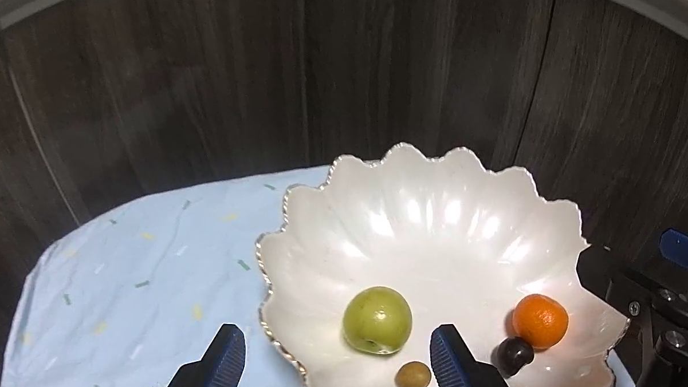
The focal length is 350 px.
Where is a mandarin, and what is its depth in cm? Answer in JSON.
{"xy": [539, 319], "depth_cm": 22.2}
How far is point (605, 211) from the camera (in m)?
0.342
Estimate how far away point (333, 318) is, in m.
0.267
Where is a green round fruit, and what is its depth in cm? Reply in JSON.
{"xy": [377, 319], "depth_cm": 22.3}
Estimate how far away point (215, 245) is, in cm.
33.0
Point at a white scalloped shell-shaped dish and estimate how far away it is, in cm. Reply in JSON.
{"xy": [432, 217], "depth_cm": 33.5}
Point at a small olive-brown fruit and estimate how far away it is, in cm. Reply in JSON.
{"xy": [412, 376], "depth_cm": 21.8}
